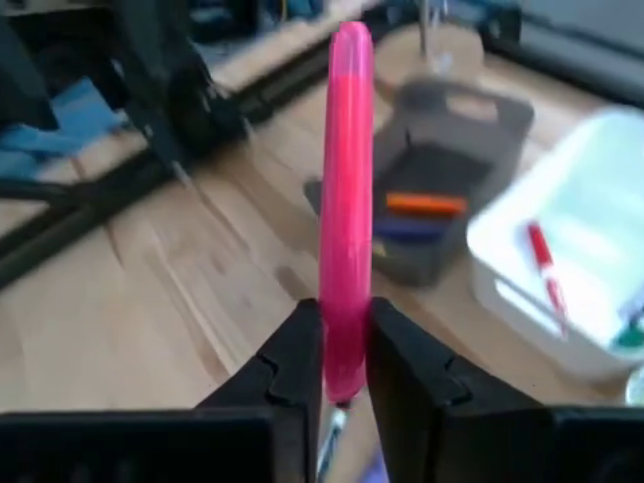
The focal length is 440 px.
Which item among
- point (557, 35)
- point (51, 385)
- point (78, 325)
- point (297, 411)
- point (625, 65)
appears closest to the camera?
point (297, 411)

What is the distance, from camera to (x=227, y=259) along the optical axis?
18.68 inches

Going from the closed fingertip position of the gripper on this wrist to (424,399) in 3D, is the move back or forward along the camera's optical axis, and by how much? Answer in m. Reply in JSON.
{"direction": "back", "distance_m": 0.045}

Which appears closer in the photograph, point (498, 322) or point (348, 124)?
point (348, 124)

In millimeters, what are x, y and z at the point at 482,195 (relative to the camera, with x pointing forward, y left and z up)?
(359, -130, 38)

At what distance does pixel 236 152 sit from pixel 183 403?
32.6 cm

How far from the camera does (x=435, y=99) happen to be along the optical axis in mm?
466

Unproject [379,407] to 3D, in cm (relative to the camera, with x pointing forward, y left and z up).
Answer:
(8.9, -1.1, -3.4)

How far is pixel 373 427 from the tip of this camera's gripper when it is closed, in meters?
0.269

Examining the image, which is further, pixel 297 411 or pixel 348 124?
pixel 348 124

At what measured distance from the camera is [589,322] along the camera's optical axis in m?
0.353

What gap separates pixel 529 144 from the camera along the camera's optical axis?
0.481 meters

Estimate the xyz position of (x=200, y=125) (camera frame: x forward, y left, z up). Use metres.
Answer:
(0.554, 0.156, 0.149)

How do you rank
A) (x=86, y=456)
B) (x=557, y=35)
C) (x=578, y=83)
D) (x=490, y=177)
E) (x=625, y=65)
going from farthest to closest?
(x=557, y=35)
(x=625, y=65)
(x=578, y=83)
(x=490, y=177)
(x=86, y=456)

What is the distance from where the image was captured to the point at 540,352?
1.146ft

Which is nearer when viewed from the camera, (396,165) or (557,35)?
(396,165)

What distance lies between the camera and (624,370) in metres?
0.283

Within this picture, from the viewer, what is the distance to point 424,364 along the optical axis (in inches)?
2.82

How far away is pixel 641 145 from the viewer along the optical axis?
1.235ft

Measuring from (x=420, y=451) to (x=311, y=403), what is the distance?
0.018 meters

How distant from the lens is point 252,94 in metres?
0.620

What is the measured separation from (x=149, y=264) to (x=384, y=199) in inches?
10.85

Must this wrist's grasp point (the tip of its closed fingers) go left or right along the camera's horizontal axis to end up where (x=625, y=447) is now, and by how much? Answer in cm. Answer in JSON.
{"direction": "right", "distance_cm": 1.9}

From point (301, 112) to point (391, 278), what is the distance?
0.297 meters

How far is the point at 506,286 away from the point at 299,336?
274mm

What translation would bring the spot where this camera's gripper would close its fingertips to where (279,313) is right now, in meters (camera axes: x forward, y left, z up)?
(0.312, 0.047, -0.051)

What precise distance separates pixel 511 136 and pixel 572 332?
216mm
